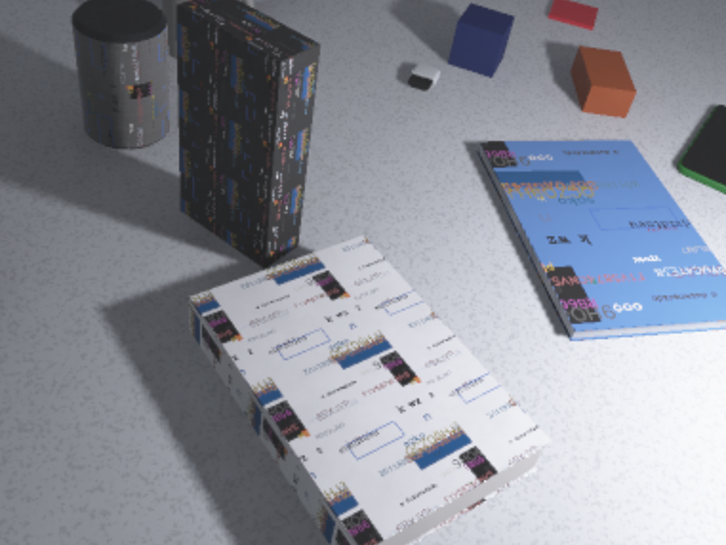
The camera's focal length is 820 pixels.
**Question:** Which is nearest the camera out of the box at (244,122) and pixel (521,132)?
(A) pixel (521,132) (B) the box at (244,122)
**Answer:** B

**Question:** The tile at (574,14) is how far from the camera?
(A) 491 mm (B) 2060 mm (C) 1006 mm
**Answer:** C

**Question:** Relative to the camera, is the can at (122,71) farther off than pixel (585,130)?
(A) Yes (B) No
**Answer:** B

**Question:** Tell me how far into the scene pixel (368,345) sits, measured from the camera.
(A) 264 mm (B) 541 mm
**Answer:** B

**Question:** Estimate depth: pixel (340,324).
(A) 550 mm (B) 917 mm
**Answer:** A

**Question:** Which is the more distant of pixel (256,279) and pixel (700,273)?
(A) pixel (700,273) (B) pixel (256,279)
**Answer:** A

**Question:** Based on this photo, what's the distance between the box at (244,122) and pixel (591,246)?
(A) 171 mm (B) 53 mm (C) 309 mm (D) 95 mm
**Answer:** C

